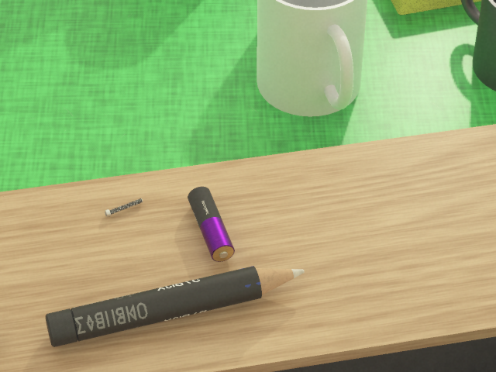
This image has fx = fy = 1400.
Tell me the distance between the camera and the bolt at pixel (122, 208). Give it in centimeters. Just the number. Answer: 85
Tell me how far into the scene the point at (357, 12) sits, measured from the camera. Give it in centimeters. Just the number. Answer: 108
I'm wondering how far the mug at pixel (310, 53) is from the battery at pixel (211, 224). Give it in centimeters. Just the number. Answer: 31
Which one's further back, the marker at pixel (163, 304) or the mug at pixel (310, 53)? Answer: mug
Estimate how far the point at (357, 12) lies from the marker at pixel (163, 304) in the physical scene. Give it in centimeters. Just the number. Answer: 39
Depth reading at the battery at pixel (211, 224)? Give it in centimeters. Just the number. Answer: 82
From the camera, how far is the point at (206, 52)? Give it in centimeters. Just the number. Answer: 120
